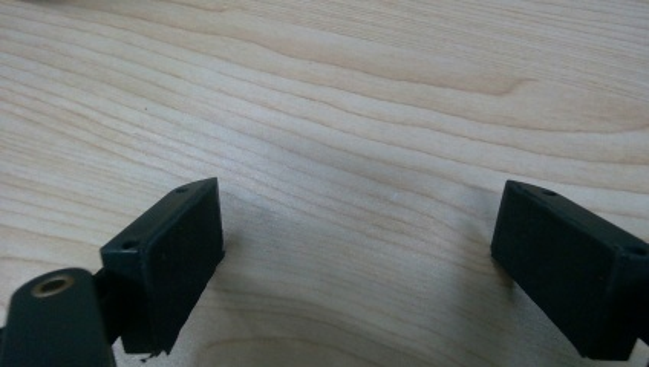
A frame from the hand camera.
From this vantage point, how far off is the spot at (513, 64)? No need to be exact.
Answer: About 14 centimeters
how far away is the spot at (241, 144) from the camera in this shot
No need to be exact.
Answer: About 12 centimeters
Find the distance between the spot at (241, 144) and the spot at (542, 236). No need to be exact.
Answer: About 9 centimeters
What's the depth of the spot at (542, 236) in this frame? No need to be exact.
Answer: About 7 centimeters
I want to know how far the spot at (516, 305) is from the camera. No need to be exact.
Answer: About 9 centimeters
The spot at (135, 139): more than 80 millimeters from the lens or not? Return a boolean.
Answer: True
